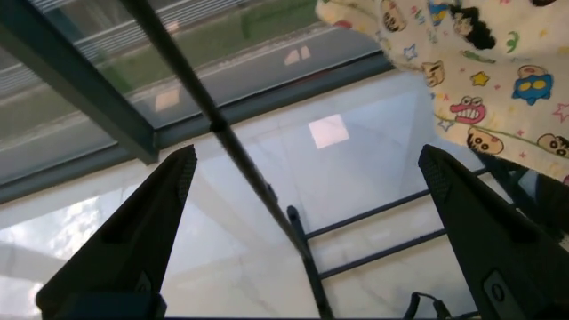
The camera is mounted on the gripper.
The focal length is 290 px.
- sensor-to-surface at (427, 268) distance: 34.5 inches
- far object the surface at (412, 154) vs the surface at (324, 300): The surface at (412, 154)
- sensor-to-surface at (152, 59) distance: 42.7 inches
